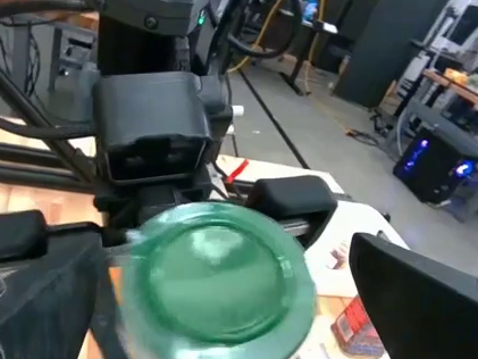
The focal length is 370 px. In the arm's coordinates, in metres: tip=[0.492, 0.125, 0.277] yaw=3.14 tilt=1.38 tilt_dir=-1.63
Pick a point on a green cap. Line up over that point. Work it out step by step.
Green cap: pixel (219, 276)
Going straight down, the gripper lands at: (236, 251)
Offset right in the picture ≈ -0.009 m
Offset up in the picture ≈ -0.019 m
Picture right, in the arm's axes = (cos(yaw), sin(yaw)) = (cos(3.14), sin(3.14)) = (-1.000, 0.002)
Picture up, in the arm's axes = (-sin(yaw), cos(yaw)) = (-0.002, -1.000)
Move = offset right × picture right + offset up × picture up = -0.009 × (-1.000, 0.002) + (-0.019) × (-0.002, -1.000) = (0.009, 0.019) m
Goal = tip + move = (0.492, 0.125) + (0.009, 0.019) = (0.501, 0.144) m
Distance to move = √(0.009² + 0.019²) = 0.021 m
Lined up before the move (within 0.02 m)? 0.021 ≥ 0.02, so no
